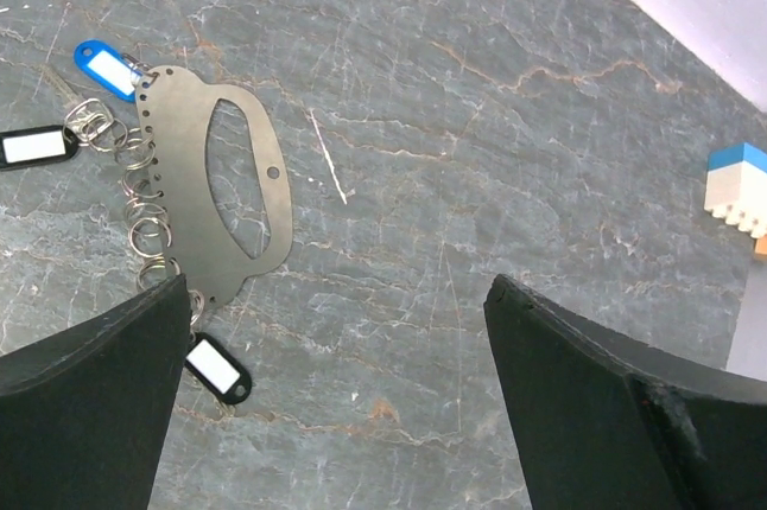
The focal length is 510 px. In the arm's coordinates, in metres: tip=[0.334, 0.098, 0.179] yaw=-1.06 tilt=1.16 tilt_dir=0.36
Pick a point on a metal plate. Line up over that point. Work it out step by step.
Metal plate: at (176, 100)
Going straight down, the gripper lands at: (247, 320)
Gap right in the picture ≈ -0.051 m
Gap up in the picture ≈ 0.133 m
Picture right, in the arm's axes = (cos(yaw), sin(yaw)) = (cos(-1.06), sin(-1.06)) = (0.489, -0.872)
Picture up, in the arm's axes = (-sin(yaw), cos(yaw)) = (0.872, 0.489)
Move = gap right · picture right + gap up · picture up = -0.051 · (0.489, -0.872) + 0.133 · (0.872, 0.489) = (0.091, 0.110) m
New position = tip + move = (0.334, 0.098) + (0.091, 0.110) = (0.425, 0.208) m
Distance to move = √(0.091² + 0.110²) = 0.143 m
Already lined up (within 0.02 m)? 0.143 ≥ 0.02, so no
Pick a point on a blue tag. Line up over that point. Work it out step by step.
Blue tag: at (99, 59)
Going straight down, the gripper lands at: (247, 320)
Gap right in the picture ≈ -0.096 m
Gap up in the picture ≈ 0.150 m
Picture right, in the arm's axes = (cos(yaw), sin(yaw)) = (cos(-1.06), sin(-1.06)) = (0.489, -0.872)
Picture up, in the arm's axes = (-sin(yaw), cos(yaw)) = (0.872, 0.489)
Move = gap right · picture right + gap up · picture up = -0.096 · (0.489, -0.872) + 0.150 · (0.872, 0.489) = (0.084, 0.157) m
New position = tip + move = (0.334, 0.098) + (0.084, 0.157) = (0.418, 0.255) m
Distance to move = √(0.084² + 0.157²) = 0.178 m
Already lined up (within 0.02 m)? 0.178 ≥ 0.02, so no
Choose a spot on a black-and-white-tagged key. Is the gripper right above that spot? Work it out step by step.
Black-and-white-tagged key: at (46, 145)
Going straight down, the gripper lands at: (247, 320)
Gap right in the picture ≈ -0.117 m
Gap up in the picture ≈ 0.094 m
Picture right, in the arm's axes = (cos(yaw), sin(yaw)) = (cos(-1.06), sin(-1.06)) = (0.489, -0.872)
Picture up, in the arm's axes = (-sin(yaw), cos(yaw)) = (0.872, 0.489)
Move = gap right · picture right + gap up · picture up = -0.117 · (0.489, -0.872) + 0.094 · (0.872, 0.489) = (0.025, 0.148) m
New position = tip + move = (0.334, 0.098) + (0.025, 0.148) = (0.359, 0.246) m
Distance to move = √(0.025² + 0.148²) = 0.150 m
Lined up (within 0.02 m)? 0.150 ≥ 0.02, so no
